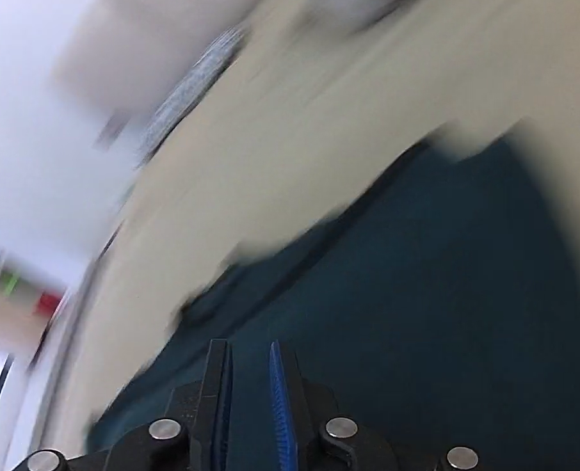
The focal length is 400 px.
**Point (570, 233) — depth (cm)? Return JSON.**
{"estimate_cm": 12.0}

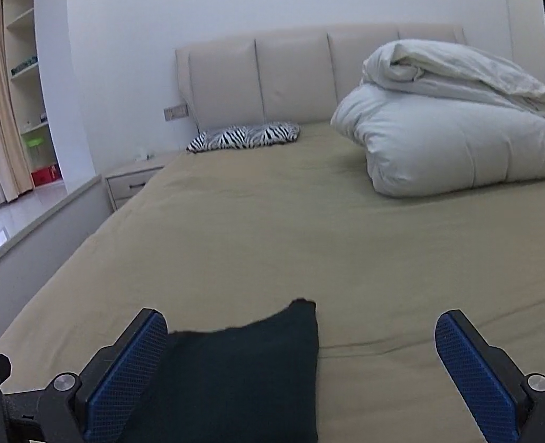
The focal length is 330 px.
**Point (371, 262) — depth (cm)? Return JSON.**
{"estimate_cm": 63.1}

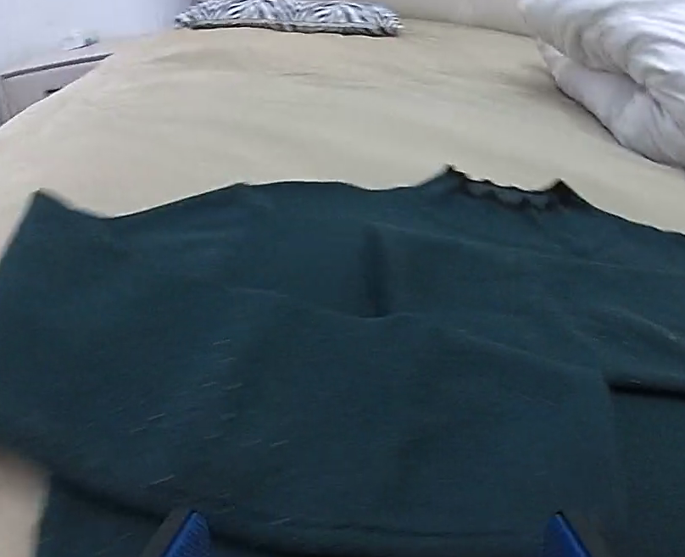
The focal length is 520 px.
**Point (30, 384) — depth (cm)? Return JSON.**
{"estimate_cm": 17.5}

